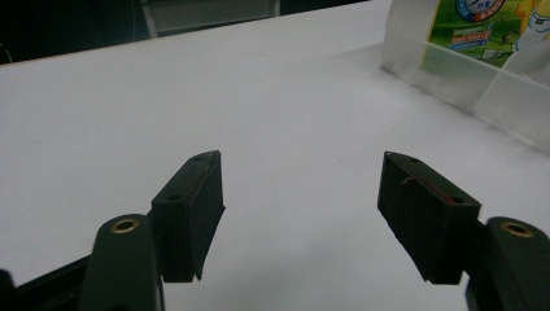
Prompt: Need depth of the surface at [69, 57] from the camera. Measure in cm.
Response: approximately 36.2 centimeters

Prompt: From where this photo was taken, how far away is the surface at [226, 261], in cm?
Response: approximately 17.0 centimeters

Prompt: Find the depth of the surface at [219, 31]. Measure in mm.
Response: approximately 436 millimeters

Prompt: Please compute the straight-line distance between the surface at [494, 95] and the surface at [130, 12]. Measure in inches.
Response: approximately 65.9 inches

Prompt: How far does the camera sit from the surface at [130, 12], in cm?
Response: approximately 144.8 centimeters

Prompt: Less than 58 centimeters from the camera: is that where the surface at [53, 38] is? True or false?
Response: false

